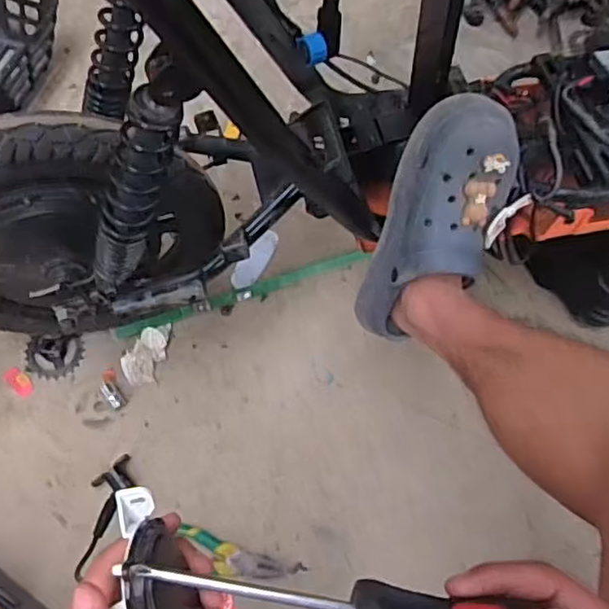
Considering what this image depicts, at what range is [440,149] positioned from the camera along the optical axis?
23.52 inches

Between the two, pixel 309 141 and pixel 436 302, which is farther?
pixel 309 141

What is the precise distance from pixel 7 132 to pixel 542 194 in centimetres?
56.9

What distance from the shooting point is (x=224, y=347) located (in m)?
0.898

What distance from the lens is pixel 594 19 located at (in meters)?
1.241

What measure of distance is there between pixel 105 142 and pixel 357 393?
50.3 centimetres

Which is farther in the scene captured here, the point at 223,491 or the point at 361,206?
the point at 223,491

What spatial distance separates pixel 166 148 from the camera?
496 millimetres

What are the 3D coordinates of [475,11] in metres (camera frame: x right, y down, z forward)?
(0.322, -0.562, 1.246)

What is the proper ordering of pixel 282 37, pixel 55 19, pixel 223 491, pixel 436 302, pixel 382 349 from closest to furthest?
1. pixel 436 302
2. pixel 282 37
3. pixel 223 491
4. pixel 382 349
5. pixel 55 19

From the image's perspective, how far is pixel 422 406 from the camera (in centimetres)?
89.9

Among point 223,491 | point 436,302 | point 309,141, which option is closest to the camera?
point 436,302

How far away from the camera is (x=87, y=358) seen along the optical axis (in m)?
0.870

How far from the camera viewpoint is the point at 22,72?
3.345ft

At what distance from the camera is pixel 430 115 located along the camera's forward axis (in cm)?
60.5

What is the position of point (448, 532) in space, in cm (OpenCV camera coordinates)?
(18.7, 30.3, 83.5)

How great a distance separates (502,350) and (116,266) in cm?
36.6

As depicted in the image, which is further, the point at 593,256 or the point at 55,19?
the point at 55,19

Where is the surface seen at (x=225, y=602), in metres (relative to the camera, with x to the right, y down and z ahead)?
(-0.100, 0.378, 0.762)

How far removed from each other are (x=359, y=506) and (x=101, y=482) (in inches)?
13.69

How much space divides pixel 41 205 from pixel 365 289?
0.366 meters

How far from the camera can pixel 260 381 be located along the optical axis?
88.0cm

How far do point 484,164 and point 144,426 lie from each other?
1.797 ft
